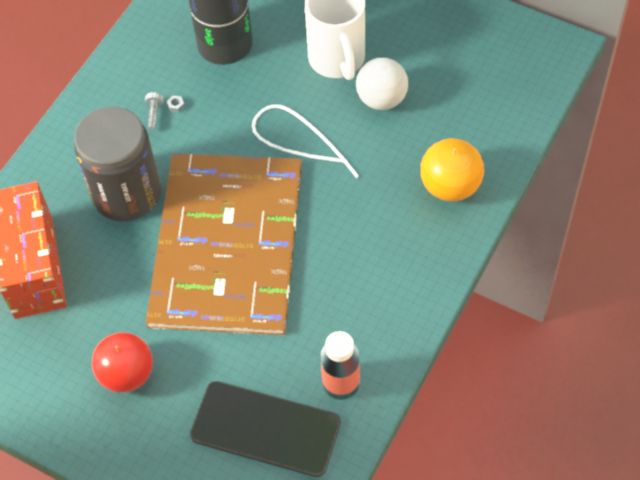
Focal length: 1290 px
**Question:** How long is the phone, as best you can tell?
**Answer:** That's around 0.16 m.

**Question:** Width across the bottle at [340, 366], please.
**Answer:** I'd say 0.04 m.

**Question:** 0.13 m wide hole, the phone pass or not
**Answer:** Yes.

